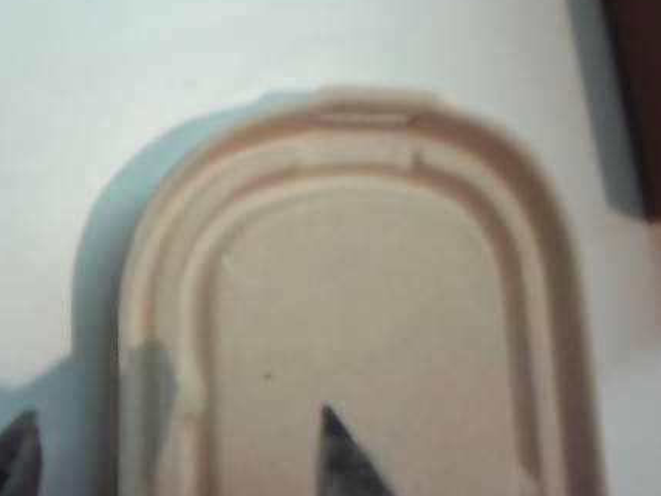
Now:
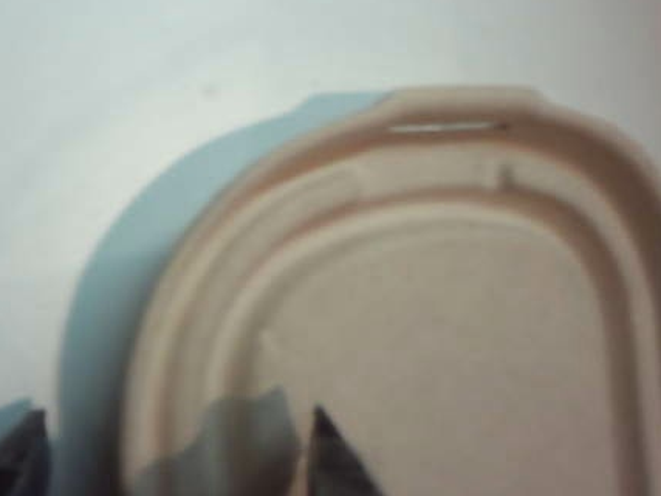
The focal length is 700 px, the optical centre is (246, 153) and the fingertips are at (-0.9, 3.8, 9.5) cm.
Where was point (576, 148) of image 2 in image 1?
[473, 140]
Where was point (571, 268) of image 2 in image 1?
[473, 235]
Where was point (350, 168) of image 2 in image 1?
[291, 143]
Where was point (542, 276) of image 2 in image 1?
[449, 240]
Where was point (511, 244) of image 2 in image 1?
[423, 212]
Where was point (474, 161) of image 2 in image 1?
[391, 145]
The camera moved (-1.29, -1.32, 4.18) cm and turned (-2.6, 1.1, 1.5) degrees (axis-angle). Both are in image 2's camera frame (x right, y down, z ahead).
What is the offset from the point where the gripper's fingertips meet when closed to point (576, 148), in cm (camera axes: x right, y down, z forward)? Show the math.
Match in image 1: (473, 140)
Lens distortion: small
Without the rotation = (473, 140) rotated by (2.6, -1.1, -1.5) degrees = (458, 103)
Disparity in x = 458 - 576 = -118 px
Pixels from centre = 458 - 246 = 212 px
Depth = (focal length * move right - pixels from centre * move ahead) / disparity = (700 * (-1.29) - 212 * 4.18) / (-118) = (-903 - 886.16) / (-118) = -1789.16 / (-118) = 15.2 cm
Right of the camera = (x - centre x) * depth / focal length = (576 - 246) * 15.2 / 700 = 7.2 cm
Down from the camera = (y - centre y) * depth / focal length = (148 - 153) * 15.2 / 700 = -0.1 cm
Offset = (right, down, depth) - fingertips = (7.2, -0.1, 15.2) - (-0.9, 3.8, 9.5) = (8.1, -3.9, 5.7) cm
Between the fingers? no
